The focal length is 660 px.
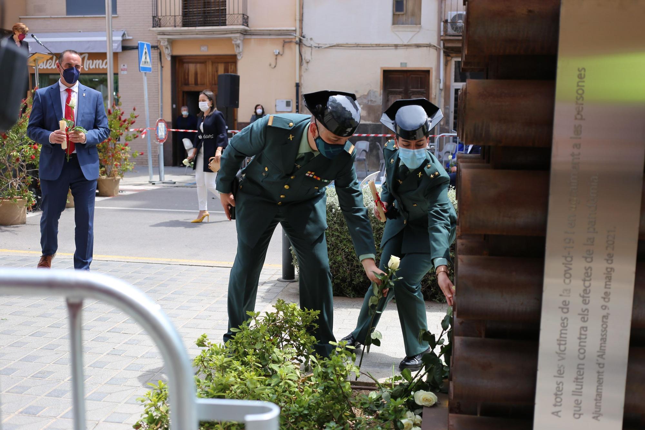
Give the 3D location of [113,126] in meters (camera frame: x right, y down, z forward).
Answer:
(-3.86, -1.62, 12.12)

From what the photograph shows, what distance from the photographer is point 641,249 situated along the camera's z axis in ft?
7.21

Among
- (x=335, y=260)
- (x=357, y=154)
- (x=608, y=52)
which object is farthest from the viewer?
(x=357, y=154)

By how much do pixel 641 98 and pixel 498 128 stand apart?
0.42 metres

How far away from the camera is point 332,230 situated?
5895 mm

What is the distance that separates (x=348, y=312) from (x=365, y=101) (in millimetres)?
16630

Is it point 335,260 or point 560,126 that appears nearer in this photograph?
point 560,126

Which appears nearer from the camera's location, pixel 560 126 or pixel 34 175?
pixel 560 126

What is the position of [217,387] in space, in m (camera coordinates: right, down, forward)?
(-0.45, 0.75, 2.85)

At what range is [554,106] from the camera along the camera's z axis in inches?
80.7

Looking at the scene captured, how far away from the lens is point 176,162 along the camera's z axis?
22391 mm

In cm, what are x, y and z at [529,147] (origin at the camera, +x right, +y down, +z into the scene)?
(70, -23, 223)

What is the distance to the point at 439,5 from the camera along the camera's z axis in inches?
818

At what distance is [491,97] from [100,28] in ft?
75.9

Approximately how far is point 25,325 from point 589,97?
4.22 m

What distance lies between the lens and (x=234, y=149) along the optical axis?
3795mm

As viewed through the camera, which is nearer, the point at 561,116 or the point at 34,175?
the point at 561,116

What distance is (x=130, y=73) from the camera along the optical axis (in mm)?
22484

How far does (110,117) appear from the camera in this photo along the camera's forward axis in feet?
40.2

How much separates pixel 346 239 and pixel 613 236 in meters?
3.86

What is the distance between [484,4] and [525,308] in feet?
3.27

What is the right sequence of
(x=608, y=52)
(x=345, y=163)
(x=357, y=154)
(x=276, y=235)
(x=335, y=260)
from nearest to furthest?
(x=608, y=52) < (x=345, y=163) < (x=335, y=260) < (x=276, y=235) < (x=357, y=154)

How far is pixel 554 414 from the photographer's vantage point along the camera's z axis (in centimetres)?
216
